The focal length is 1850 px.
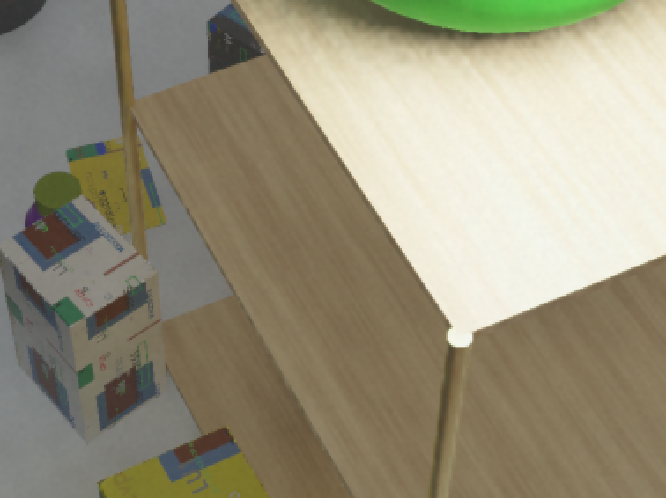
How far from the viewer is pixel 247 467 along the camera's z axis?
101.0 cm

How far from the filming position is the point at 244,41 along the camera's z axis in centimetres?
115.4

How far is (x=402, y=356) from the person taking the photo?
0.94m

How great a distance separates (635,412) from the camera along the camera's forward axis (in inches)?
36.36

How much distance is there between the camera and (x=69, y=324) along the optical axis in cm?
106.6

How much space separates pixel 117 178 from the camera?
4.257ft

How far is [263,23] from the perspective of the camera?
2.543 feet
